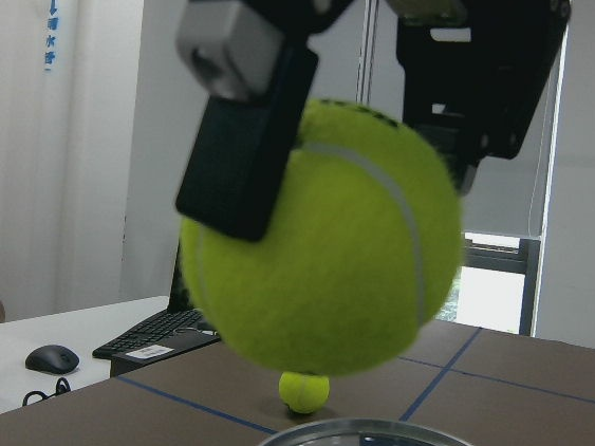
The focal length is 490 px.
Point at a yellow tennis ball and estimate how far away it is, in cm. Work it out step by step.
Location: (303, 393)
Opposite edges: (279, 391), (327, 396)
Size in the image = sqrt((327 - 279)**2 + (396 - 391)**2) = 48 px
Actual size ~ 6.4 cm
Distance from the camera = focal length * actual size / size in the image = 490 * 6.4 / 48 = 65.3 cm
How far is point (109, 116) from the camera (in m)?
2.27
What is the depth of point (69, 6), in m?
2.24
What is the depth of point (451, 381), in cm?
83.8
